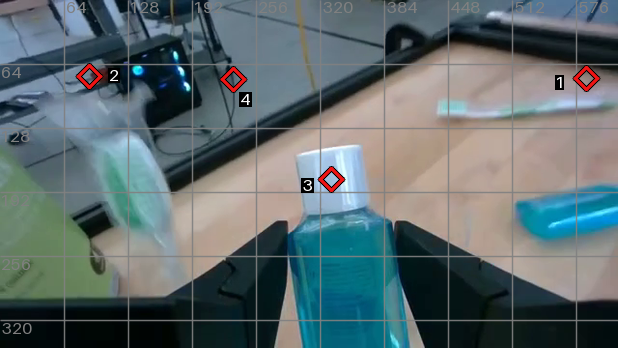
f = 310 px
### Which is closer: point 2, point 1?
point 1

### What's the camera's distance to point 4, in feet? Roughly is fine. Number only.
9

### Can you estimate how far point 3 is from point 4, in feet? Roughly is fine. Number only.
9

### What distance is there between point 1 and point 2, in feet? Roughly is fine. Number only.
9

